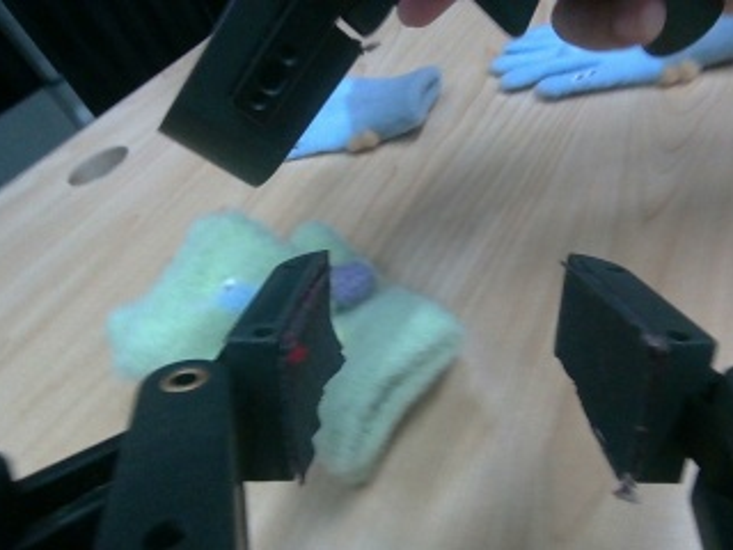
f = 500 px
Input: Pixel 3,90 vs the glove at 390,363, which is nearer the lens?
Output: the glove at 390,363
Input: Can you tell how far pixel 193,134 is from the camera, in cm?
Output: 10.7 centimeters
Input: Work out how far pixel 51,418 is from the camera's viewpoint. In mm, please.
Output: 223 millimeters
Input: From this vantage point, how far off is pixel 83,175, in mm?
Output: 396 millimeters
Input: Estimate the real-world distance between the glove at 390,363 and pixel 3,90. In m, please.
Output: 1.791 meters
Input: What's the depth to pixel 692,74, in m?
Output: 0.240 meters
